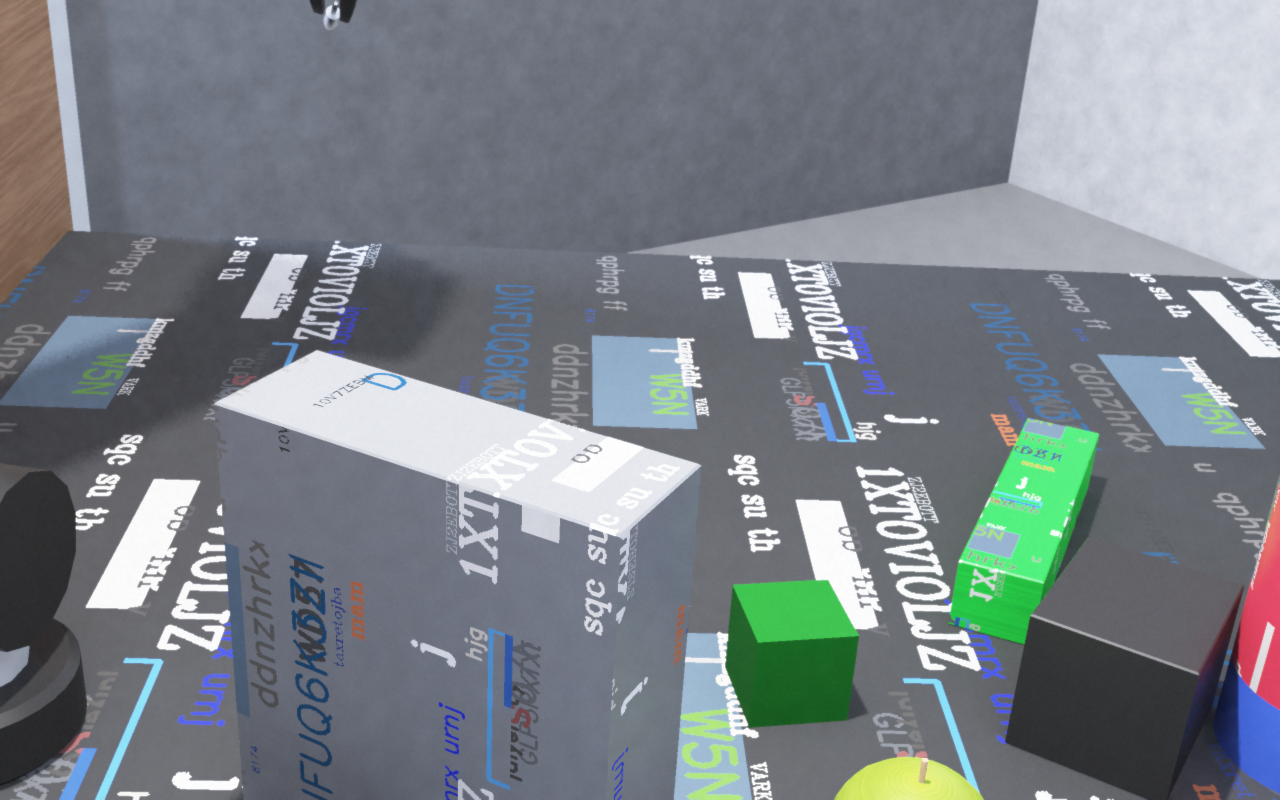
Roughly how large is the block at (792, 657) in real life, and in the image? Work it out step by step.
Real size ≈ 6.5 cm
Edge pixels: (788, 582), (796, 723)
Size in the image = √((796 − 788)² + (723 − 582)²) = 141 px
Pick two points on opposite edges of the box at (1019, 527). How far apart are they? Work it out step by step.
Real size ≈ 4.6 cm
Edge pixels: (982, 514), (1067, 544)
Size in the image = √((1067 − 982)² + (544 − 514)²) = 90 px
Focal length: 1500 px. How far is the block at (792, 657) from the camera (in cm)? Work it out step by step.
Depth = focal length × real size ÷ size in the image = 1500 × 6.5 ÷ 141 = 69.1 cm
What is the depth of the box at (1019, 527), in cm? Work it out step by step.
Depth = focal length × real size ÷ size in the image = 1500 × 4.6 ÷ 90 = 76.7 cm
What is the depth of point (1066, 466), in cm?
85.8
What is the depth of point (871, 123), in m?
3.738
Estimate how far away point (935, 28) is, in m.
3.736
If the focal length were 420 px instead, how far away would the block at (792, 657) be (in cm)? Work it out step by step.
Depth = focal length × real size ÷ size in the image = 420 × 6.5 ÷ 141 = 19.4 cm
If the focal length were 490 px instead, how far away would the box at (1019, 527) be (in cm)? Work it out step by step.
Depth = focal length × real size ÷ size in the image = 490 × 4.6 ÷ 90 = 25.0 cm
